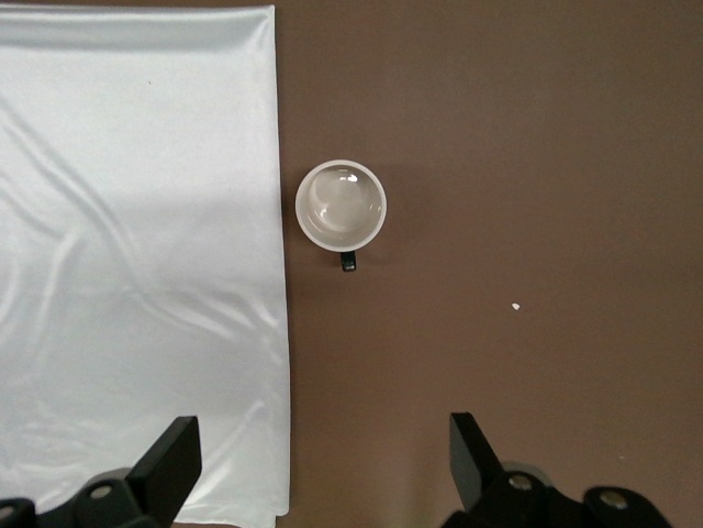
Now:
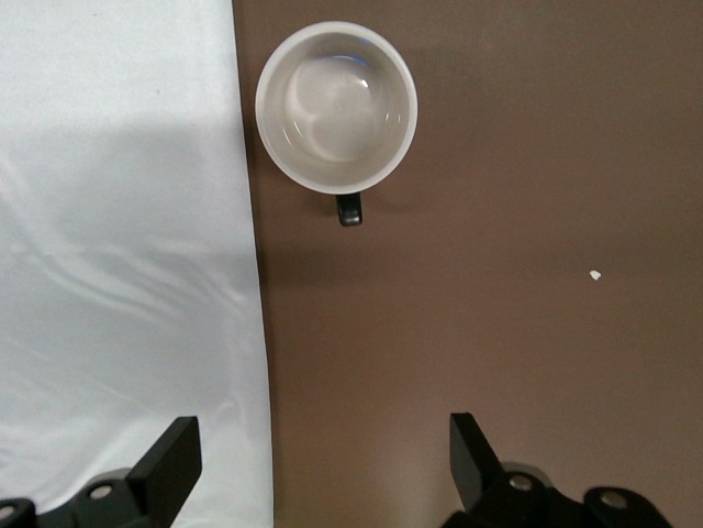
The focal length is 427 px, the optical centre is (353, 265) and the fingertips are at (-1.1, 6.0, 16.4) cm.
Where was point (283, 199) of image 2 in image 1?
[305, 256]
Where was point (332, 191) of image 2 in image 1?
[337, 250]
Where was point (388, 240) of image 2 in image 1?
[374, 282]
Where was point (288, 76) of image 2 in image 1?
[311, 182]
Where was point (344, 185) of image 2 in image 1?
[344, 246]
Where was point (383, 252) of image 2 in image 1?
[371, 290]
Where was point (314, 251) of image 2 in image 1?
[325, 290]
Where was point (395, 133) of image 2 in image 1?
[376, 216]
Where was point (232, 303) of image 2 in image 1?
[268, 326]
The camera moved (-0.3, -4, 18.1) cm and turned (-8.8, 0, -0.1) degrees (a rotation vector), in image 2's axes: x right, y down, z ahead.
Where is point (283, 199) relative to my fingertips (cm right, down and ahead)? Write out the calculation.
Same point in image 1: (305, 256)
Lens distortion: small
Without the rotation = (305, 256) rotated by (8.8, 0, 0.1) degrees = (304, 190)
Shift in x = 304 - 283 = 21 px
Pixels from centre = 304 - 353 = -49 px
Depth = (focal length × move right - pixels from centre × move ahead) / shift = (427 × (-0.3) - (-49) × 18.1) / 21 = (-128.1 - (-886.9)) / 21 = 758.8 / 21 = 36.1 cm
Right of the camera = (x - centre x) × depth / focal length = (283 - 353) × 36.1 / 427 = -5.9 cm
Down from the camera = (y - centre y) × depth / focal length = (199 - 265) × 36.1 / 427 = -5.6 cm
Offset = (right, down, depth) - fingertips = (-5.9, -5.6, 36.1) - (-1.1, 6.0, 16.4) = (-4.8, -11.6, 19.7) cm
If I closed now, would that point be between the fingertips? no
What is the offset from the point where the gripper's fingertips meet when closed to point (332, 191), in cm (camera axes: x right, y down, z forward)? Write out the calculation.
Same point in image 1: (337, 250)
Lens distortion: small
Without the rotation = (337, 250) rotated by (8.8, 0, 0.1) degrees = (337, 183)
Shift in y = 183 - 191 = -8 px, too small to triangulate
Depth ≈ 26.5 cm
Right of the camera = (x - centre x) × depth / focal length = (332 - 353) × 26.5 / 427 = -1.3 cm
Down from the camera = (y - centre y) × depth / focal length = (191 - 265) × 26.5 / 427 = -4.6 cm
Offset = (right, down, depth) - fingertips = (-1.3, -4.6, 26.5) - (-1.1, 6.0, 16.4) = (-0.2, -10.6, 10.1) cm
If I closed now, would that point be between the fingertips? no
